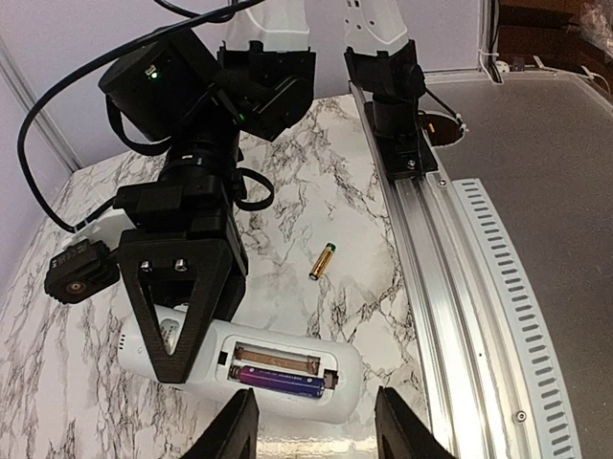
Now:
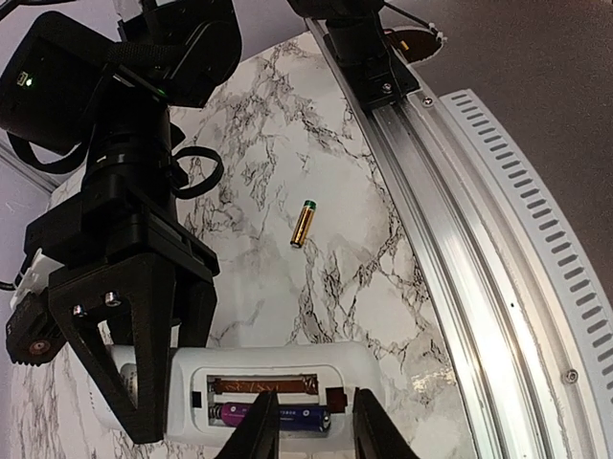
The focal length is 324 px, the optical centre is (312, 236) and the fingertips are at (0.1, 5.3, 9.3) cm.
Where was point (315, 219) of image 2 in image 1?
[333, 260]
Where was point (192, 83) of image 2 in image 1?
[272, 121]
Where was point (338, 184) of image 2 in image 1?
[356, 235]
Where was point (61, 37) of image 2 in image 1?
[186, 49]
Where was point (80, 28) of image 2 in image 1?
[202, 48]
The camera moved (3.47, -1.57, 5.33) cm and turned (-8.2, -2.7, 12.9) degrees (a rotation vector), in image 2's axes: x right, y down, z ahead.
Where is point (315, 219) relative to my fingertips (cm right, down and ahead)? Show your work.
In image 1: (333, 260)
Lens distortion: small
With the camera's turn undone = (333, 260) rotated by (8.2, 2.7, -12.9) degrees = (348, 207)
Parallax in x = 348 - 315 = 33 px
Pixels from centre = 348 - 312 = 36 px
Depth = (focal length * move right - pixels from centre * move ahead) / parallax = (324 * 3.47 - 36 * 5.33) / 33 = (1124.28 - 191.88) / 33 = 932.4 / 33 = 28.3 cm
Right of the camera = (x - centre x) * depth / focal length = (315 - 312) * 28.3 / 324 = 0.3 cm
Down from the camera = (y - centre y) * depth / focal length = (219 - 236) * 28.3 / 324 = -1.5 cm
Offset = (right, down, depth) - fingertips = (0.3, -1.5, 28.3) - (0.1, 5.3, 9.3) = (0.2, -6.8, 19.0) cm
Would the fingertips close on that exact spot? no
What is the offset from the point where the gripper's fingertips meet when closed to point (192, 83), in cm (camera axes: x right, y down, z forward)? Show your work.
In image 1: (272, 121)
Lens distortion: too large to triangulate
Depth by eye ~ 16.2 cm
Right of the camera ~ -6.9 cm
Down from the camera ~ -8.7 cm
Offset = (right, down, depth) - fingertips = (-6.9, -8.7, 16.2) - (0.1, 5.3, 9.3) = (-7.0, -14.0, 6.9) cm
Would the fingertips close on that exact spot? no
